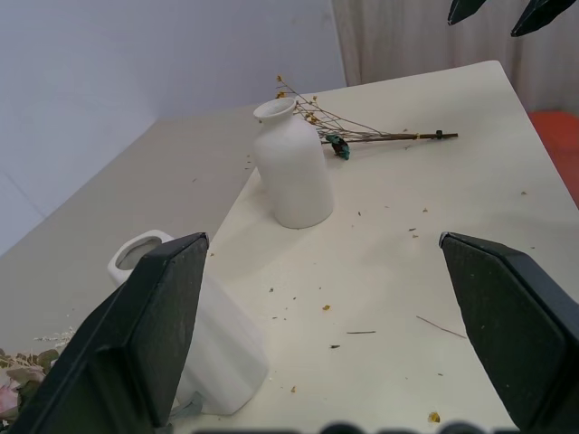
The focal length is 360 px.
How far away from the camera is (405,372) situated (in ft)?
0.86

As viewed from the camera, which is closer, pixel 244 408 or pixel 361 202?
pixel 244 408

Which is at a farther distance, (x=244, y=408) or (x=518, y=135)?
(x=518, y=135)

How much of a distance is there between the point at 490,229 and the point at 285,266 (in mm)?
210

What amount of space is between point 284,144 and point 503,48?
1151 millimetres

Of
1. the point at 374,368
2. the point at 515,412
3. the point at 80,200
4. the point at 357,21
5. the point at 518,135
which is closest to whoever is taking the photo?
the point at 515,412

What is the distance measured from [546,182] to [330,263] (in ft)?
0.81

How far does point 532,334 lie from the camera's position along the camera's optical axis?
67 millimetres

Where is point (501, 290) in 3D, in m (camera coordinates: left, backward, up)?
(-0.046, -0.076, -0.015)

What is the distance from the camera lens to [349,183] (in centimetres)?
47.7

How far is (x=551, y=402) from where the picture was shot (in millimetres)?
64

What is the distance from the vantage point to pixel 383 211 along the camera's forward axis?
1.354ft

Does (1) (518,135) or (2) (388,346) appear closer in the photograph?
(2) (388,346)

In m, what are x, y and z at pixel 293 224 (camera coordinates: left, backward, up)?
(-0.005, -0.431, -0.007)

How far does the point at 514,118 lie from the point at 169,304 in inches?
21.88

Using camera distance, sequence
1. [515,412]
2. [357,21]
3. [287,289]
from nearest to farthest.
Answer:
[515,412]
[287,289]
[357,21]

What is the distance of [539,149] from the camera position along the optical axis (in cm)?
41.9

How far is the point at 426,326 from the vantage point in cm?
28.6

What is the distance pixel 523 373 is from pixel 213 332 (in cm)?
20.3

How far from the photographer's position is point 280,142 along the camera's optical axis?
14.63 inches

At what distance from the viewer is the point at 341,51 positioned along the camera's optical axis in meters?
1.24

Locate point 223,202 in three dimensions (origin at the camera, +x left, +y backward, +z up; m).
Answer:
(0.099, -0.532, 0.025)

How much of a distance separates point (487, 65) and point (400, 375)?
635 mm
